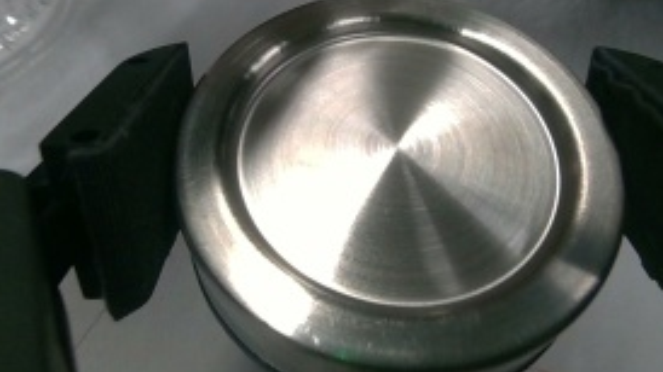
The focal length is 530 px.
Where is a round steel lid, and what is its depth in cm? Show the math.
Location: (400, 170)
Endpoints: (182, 200), (620, 200)
Apparent span = 620 - 182 = 438 px
True span ≈ 6.5 cm
Depth = focal length × true span / apparent span = 530 × 6.5 / 438 = 7.9 cm
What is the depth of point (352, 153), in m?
0.08
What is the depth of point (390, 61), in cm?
9.1
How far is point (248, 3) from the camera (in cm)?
19.8
